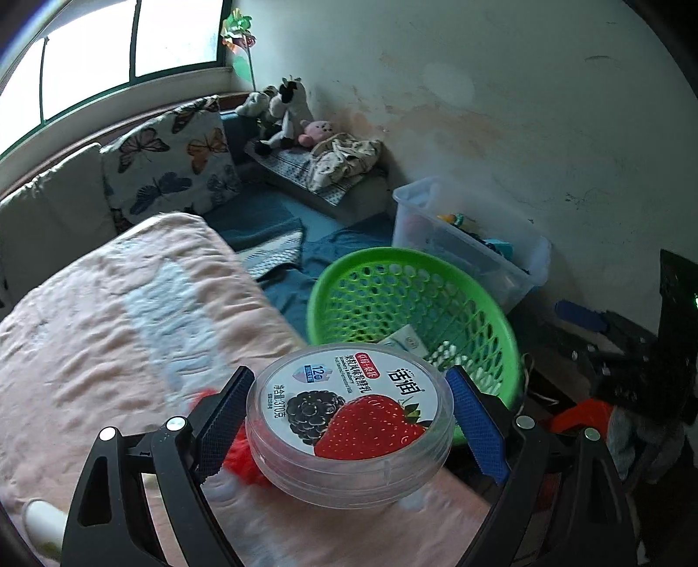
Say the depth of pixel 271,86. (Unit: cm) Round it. about 106 centimetres
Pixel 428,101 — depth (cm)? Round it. about 70 centimetres
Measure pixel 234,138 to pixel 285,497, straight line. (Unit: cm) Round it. about 132 centimetres
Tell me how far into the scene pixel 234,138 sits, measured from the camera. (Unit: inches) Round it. about 40 inches
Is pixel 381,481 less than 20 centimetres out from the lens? yes
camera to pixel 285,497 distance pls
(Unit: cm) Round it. about 16 centimetres
